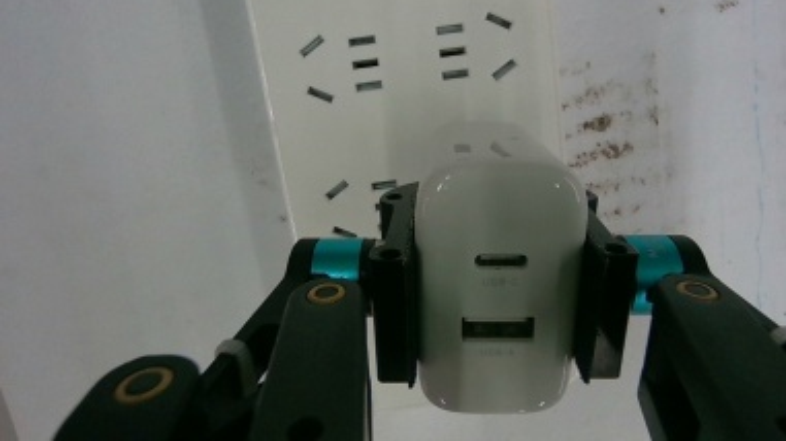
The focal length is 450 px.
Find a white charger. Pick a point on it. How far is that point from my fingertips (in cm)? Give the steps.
Where the fingertips would meet: pixel (472, 219), depth ≈ 11.2 cm
White charger: pixel (498, 297), depth ≈ 8.3 cm
Ahead = object depth − fingertip depth = 8.3 − 11.2 = -2.9 cm
Right of the fingertips ≈ 0.3 cm
Down from the fingertips ≈ 1.3 cm
Distance = √(ahead² + right² + down²) = √((-2.9)² + 0.3² + 1.3²) = 3.2 cm
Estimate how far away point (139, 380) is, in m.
0.055
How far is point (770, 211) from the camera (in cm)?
17.1
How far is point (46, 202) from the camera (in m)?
0.160
